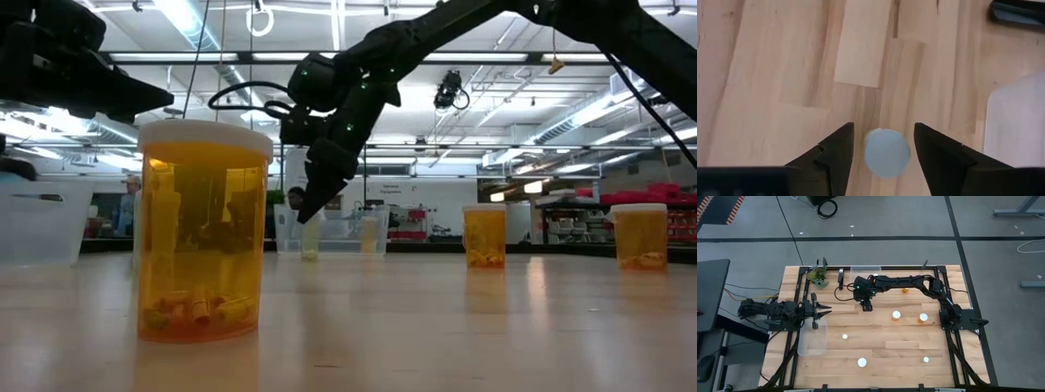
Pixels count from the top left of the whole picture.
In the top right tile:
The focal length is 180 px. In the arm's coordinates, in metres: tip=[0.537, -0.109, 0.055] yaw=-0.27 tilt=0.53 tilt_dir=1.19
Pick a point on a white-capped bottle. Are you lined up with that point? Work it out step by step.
White-capped bottle: pixel (886, 152)
Where the gripper would land: (887, 129)
Gap right in the picture ≈ -0.002 m
Gap up in the picture ≈ -0.013 m
Picture right, in the arm's axes = (cos(yaw), sin(yaw)) = (cos(-0.27), sin(-0.27)) = (0.964, -0.267)
Picture up, in the arm's axes = (-sin(yaw), cos(yaw)) = (0.267, 0.964)
Move = gap right × picture right + gap up × picture up = -0.002 × (0.964, -0.267) + (-0.013) × (0.267, 0.964) = (-0.005, -0.012) m
New position = tip + move = (0.537, -0.109) + (-0.005, -0.012) = (0.532, -0.121) m
Distance to move = √((-0.005)² + (-0.012)²) = 0.013 m
Lined up (within 0.02 m)? 0.013 < 0.02, so yes
